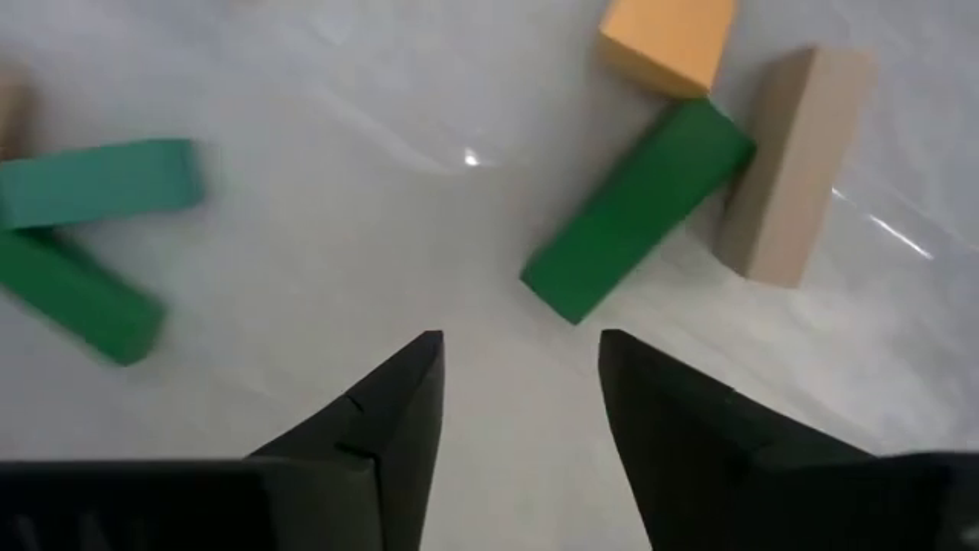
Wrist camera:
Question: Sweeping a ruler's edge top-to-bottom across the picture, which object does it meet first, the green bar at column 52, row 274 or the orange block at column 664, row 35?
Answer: the orange block

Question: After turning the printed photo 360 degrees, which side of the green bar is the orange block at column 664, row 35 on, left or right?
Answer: right

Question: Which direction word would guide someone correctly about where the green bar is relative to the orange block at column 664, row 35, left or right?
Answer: left

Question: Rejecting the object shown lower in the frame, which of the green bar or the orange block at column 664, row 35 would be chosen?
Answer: the orange block

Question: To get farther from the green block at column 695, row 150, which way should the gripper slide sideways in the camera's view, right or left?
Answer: left

